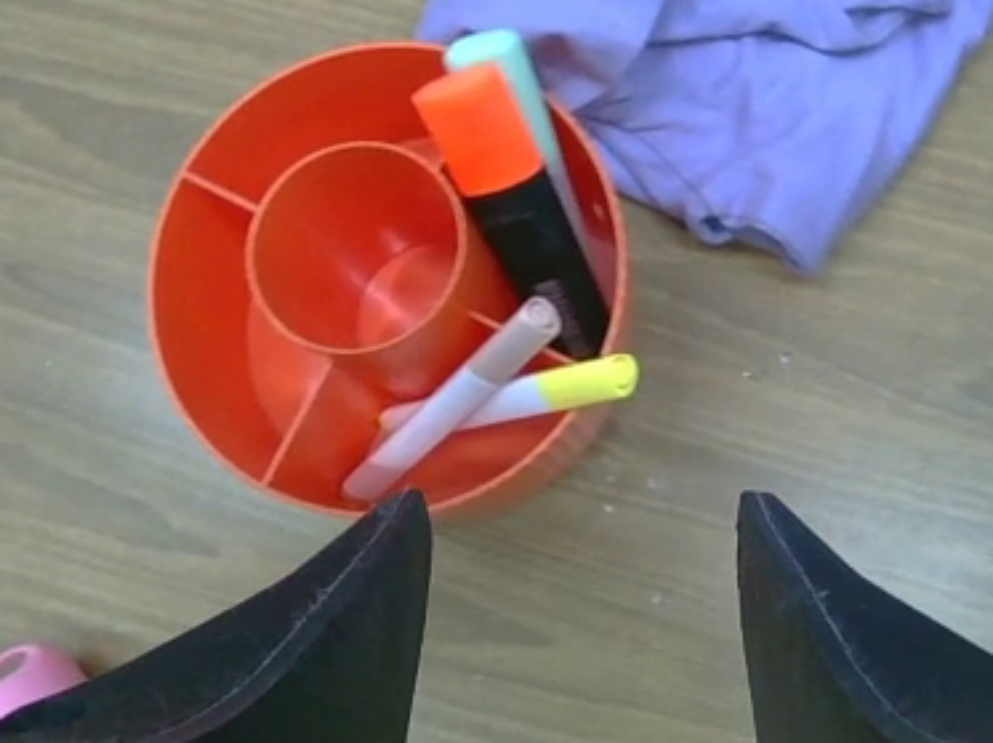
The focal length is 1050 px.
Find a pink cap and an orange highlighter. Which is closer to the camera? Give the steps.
Pink cap: pixel (25, 675), depth ≈ 36.5 cm
Orange highlighter: pixel (469, 110), depth ≈ 29.2 cm
Comparison: 29.2 < 36.5
Closer to the camera: orange highlighter
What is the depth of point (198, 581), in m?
0.400
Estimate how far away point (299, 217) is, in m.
0.312
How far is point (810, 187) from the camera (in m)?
0.372
